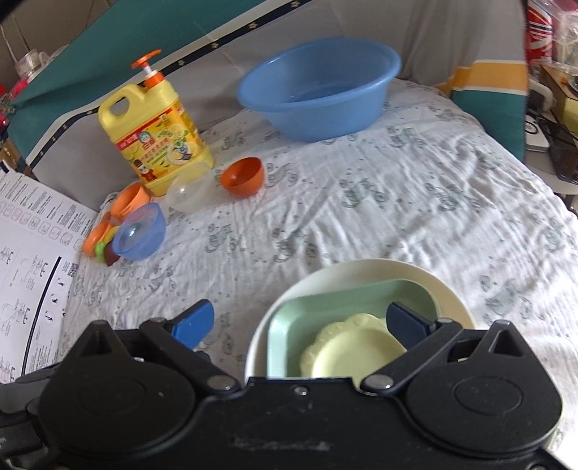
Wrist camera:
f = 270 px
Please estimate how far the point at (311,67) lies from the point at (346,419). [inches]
22.5 in or so.
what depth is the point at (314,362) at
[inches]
That's 7.9 in.
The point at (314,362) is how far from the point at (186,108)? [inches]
That's roughly 22.4 in.
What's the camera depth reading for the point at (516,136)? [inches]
12.2 in or so.
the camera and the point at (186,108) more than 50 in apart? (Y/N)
N
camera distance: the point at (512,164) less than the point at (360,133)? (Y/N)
Y
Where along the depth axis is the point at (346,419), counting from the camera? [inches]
It's 1.8 in away.
